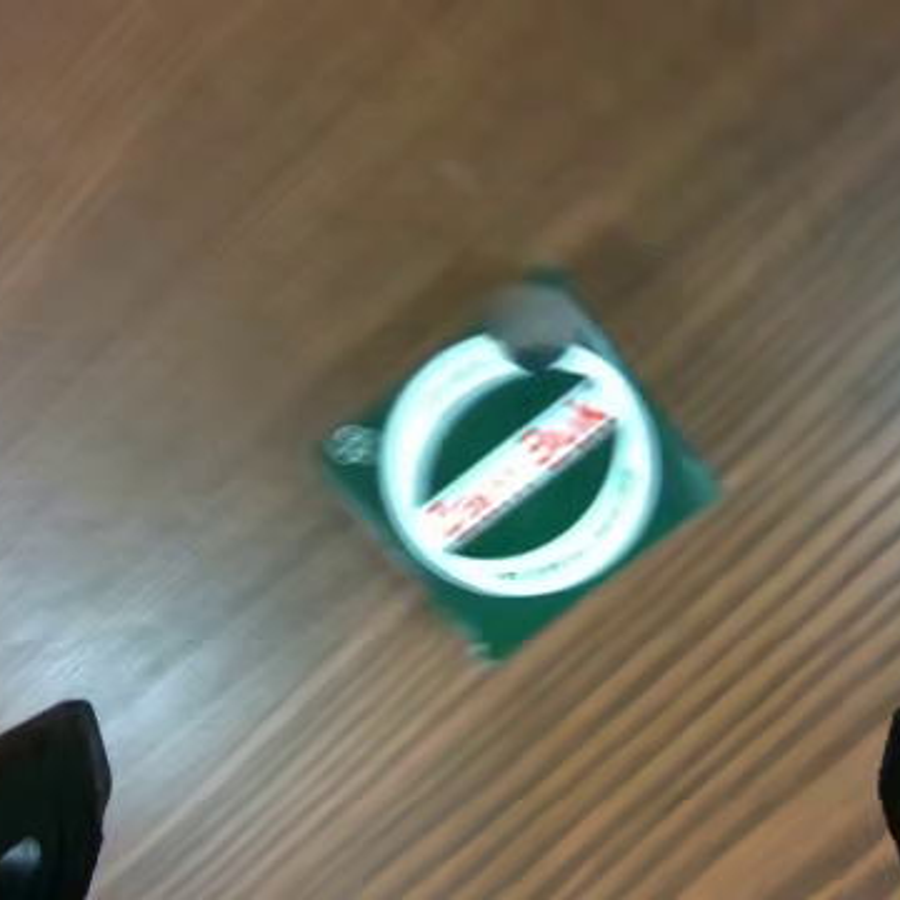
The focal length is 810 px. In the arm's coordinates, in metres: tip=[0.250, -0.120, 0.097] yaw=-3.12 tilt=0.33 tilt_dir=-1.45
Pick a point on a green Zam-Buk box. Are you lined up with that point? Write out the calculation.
Green Zam-Buk box: at (518, 473)
Going straight down, the gripper lands at: (528, 572)
Error right in the picture ≈ -0.003 m
Error up in the picture ≈ 0.021 m
Picture right, in the arm's axes = (cos(yaw), sin(yaw)) = (cos(-3.12), sin(-3.12)) = (-1.000, -0.022)
Picture up, in the arm's axes = (-sin(yaw), cos(yaw)) = (0.022, -1.000)
Move = error right * picture right + error up * picture up = -0.003 * (-1.000, -0.022) + 0.021 * (0.022, -1.000) = (0.003, -0.021) m
New position = tip + move = (0.250, -0.120) + (0.003, -0.021) = (0.253, -0.141) m
Distance to move = sqrt(0.003^2 + (-0.021)^2) = 0.021 m
Lined up (within 0.02 m)? 0.021 >= 0.02, so no
